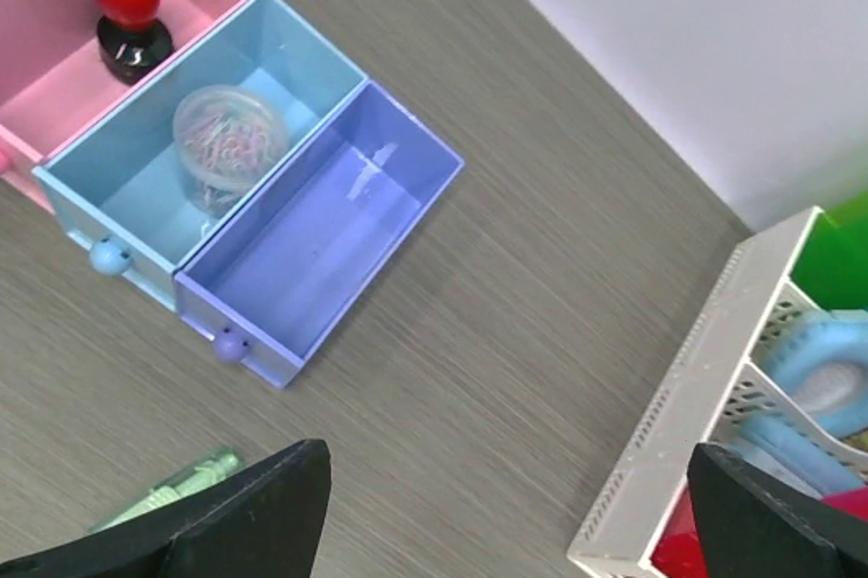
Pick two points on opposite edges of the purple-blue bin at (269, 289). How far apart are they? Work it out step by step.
Real span ~ 18.0 cm
Edge pixels: (215, 349), (416, 120)
Apparent span = sqrt((416 - 215)**2 + (349 - 120)**2) = 305 px
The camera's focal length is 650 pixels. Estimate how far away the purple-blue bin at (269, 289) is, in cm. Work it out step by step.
Depth = focal length * real span / apparent span = 650 * 18.0 / 305 = 38.4 cm
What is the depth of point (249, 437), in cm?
38.1
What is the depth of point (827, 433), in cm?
45.8
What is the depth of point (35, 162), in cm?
29.6
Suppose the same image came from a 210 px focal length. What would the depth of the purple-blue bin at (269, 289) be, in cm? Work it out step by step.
Depth = focal length * real span / apparent span = 210 * 18.0 / 305 = 12.4 cm
